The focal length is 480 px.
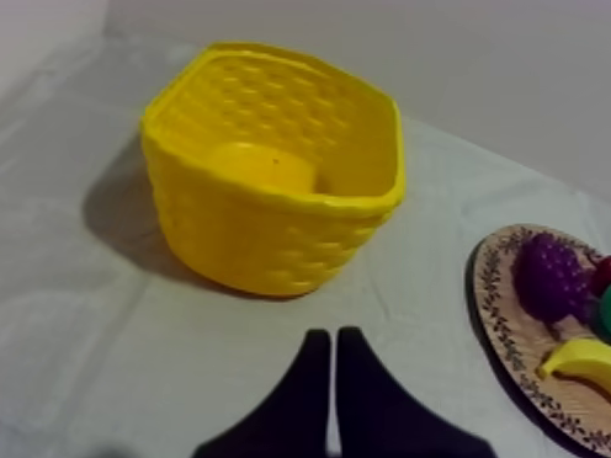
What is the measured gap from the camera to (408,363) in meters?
0.348

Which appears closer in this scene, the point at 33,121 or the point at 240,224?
the point at 240,224

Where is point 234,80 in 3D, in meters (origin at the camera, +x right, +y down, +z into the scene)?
(-0.073, -0.152, 0.471)

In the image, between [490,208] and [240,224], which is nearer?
[240,224]

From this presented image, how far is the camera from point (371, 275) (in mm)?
411

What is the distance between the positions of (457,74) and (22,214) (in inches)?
23.22

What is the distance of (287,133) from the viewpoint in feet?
1.674

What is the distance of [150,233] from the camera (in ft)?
1.280

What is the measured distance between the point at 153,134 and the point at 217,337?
0.146m

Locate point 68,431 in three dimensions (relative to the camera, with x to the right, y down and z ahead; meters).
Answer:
(-0.145, 0.122, 0.245)

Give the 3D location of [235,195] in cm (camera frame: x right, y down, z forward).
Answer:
(-4.2, -2.1, 28.8)

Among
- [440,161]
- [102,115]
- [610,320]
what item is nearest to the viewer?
[610,320]

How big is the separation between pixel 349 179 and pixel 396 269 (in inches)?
3.86

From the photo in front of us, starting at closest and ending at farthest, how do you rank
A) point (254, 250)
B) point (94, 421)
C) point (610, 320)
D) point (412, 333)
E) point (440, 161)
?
1. point (94, 421)
2. point (254, 250)
3. point (412, 333)
4. point (610, 320)
5. point (440, 161)

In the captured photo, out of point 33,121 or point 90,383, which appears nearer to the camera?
point 90,383

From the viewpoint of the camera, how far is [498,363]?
368mm

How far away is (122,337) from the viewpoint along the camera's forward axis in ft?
1.007

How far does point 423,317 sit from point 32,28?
0.579 metres

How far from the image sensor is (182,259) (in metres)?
0.357

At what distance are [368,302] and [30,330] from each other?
0.264 metres

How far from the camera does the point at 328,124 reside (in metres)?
0.496

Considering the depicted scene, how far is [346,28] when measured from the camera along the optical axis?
25.17 inches

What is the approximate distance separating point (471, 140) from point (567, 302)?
1.159ft
